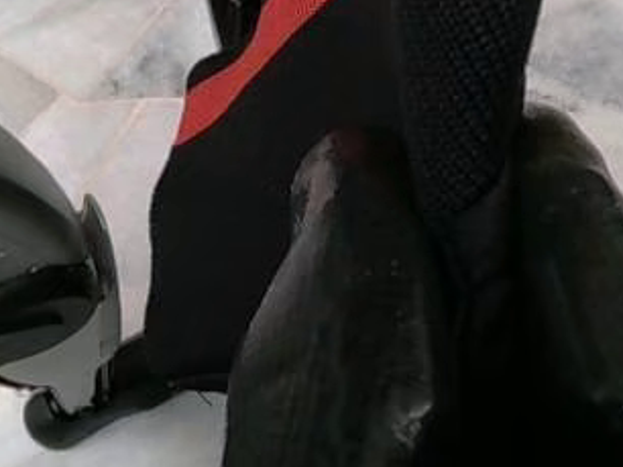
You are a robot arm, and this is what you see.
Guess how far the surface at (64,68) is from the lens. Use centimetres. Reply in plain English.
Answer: 90.5 cm.
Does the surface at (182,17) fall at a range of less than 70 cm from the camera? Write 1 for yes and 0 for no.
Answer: 0
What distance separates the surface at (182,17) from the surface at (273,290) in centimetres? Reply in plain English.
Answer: Roughly 89.2 cm.
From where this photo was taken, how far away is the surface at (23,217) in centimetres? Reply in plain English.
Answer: 38.7 cm, roughly.
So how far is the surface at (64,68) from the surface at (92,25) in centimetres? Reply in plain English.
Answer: It's about 6.0 cm.
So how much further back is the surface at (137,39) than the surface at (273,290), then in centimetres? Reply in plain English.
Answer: About 84.1 cm further away.
